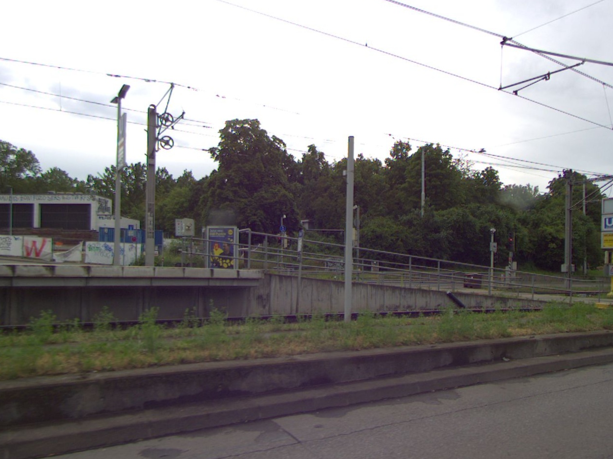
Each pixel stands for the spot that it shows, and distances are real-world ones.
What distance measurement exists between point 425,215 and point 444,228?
2029 mm

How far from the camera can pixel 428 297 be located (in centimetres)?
1444

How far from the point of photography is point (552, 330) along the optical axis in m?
7.80

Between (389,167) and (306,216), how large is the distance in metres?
15.8

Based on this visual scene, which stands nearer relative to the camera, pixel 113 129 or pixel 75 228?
pixel 113 129

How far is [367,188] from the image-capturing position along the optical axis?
54779 mm

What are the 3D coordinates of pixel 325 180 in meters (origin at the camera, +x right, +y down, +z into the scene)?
(2.12, -5.48, 56.12)

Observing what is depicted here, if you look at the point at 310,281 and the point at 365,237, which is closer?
the point at 310,281

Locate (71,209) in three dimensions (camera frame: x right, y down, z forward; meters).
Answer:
(-32.06, -2.58, 65.12)

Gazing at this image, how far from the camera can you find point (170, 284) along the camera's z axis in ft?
33.6

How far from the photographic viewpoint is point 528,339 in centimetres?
719

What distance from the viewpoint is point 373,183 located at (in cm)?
6498

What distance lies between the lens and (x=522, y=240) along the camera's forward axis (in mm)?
49351

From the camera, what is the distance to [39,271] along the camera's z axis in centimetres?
826

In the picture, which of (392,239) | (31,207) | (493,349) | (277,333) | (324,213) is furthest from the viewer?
(31,207)

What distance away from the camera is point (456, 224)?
41.0 meters

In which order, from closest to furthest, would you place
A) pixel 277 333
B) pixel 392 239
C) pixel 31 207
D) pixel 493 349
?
1. pixel 277 333
2. pixel 493 349
3. pixel 392 239
4. pixel 31 207

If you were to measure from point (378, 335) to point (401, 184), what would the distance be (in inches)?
1916

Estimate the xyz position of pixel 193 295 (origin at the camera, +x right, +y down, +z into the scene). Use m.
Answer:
(-2.51, 1.41, 10.54)

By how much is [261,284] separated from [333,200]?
42131 millimetres

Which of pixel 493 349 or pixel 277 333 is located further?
pixel 493 349

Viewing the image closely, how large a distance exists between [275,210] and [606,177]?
893 inches

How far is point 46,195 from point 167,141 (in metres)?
49.9
